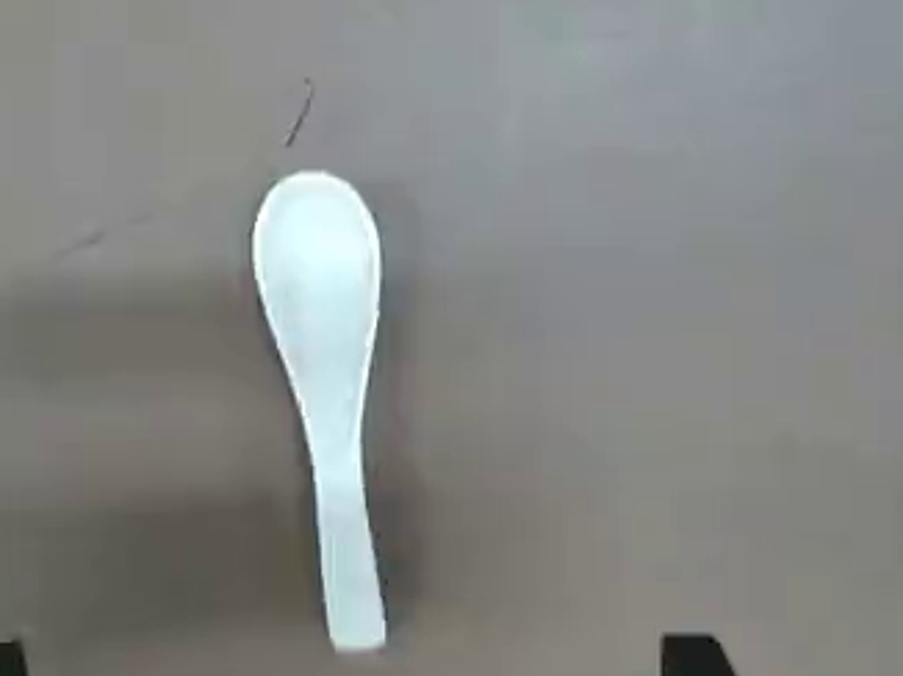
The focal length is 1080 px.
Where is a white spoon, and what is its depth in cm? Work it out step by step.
Pixel: (314, 245)
Edge pixels: (314, 172), (320, 560)
Size in pixels = √((320 - 314)² + (560 - 172)²) = 388 px
Real size ≈ 11.2 cm
Depth = focal length × real size / size in pixels = 1080 × 11.2 / 388 = 31.2 cm
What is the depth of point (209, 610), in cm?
32.3
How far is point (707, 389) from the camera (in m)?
0.316
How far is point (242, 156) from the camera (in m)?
0.312
